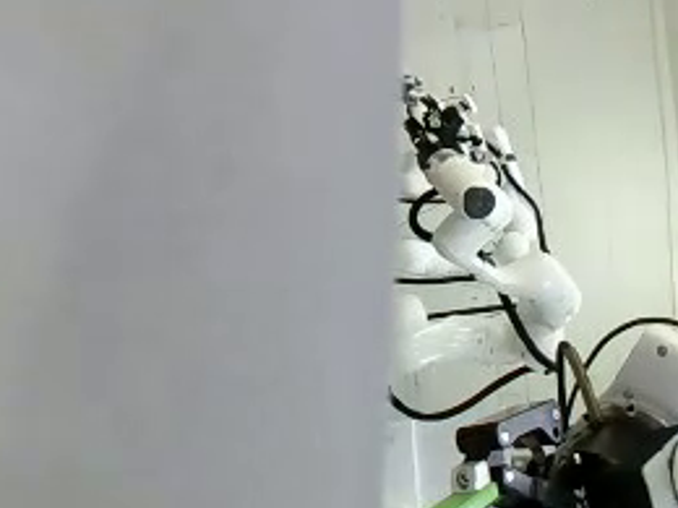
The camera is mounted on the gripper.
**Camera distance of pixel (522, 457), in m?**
Estimated at 0.448 metres.

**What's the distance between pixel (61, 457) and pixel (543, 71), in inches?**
Roughly 196.8 inches in a straight line.

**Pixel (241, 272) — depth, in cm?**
Roughly 14.6 centimetres.

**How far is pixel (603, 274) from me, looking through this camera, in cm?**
The camera is 504.8 centimetres from pixel (603, 274).

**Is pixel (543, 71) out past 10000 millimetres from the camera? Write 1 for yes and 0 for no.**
0

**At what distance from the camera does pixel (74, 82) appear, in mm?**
Somewhere near 145 millimetres.

